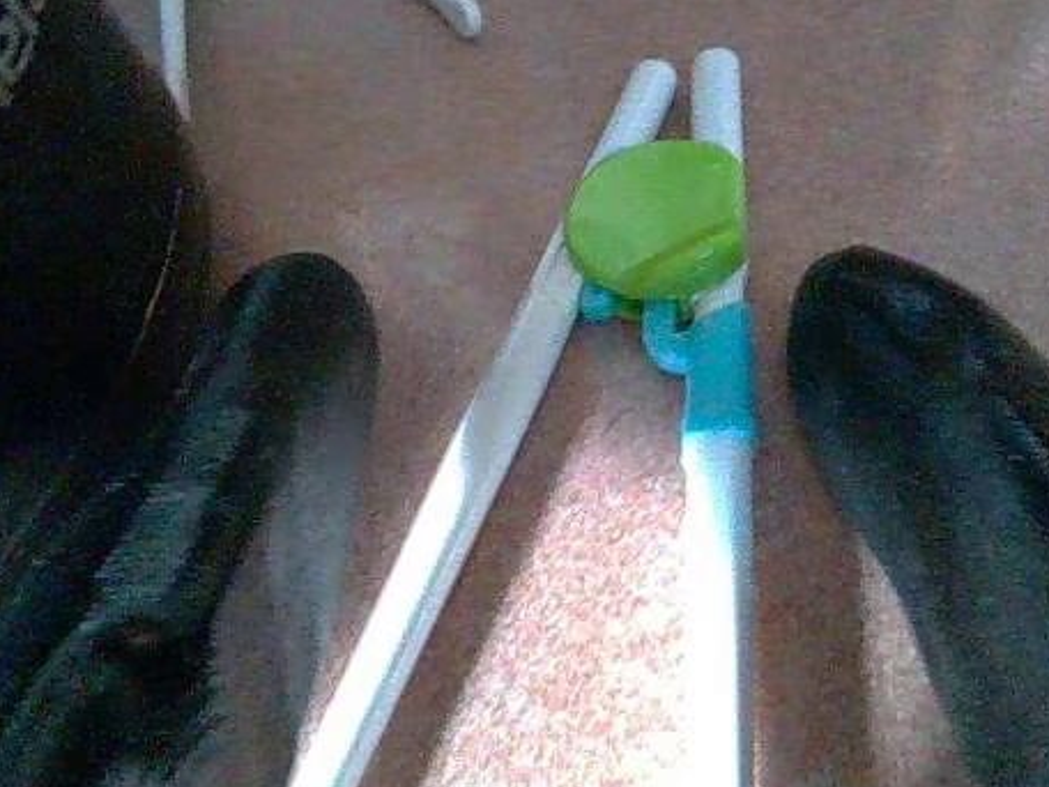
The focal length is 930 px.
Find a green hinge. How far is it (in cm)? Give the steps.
Position in the image: (656, 219)
Edge pixels: (564, 226), (746, 226)
Apparent span = 746 - 564 = 182 px
Real span: about 2.1 cm
Depth = focal length * real span / apparent span = 930 * 2.1 / 182 = 10.7 cm
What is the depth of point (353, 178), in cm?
13.1
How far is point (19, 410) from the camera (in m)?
0.086
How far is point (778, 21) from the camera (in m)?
0.135
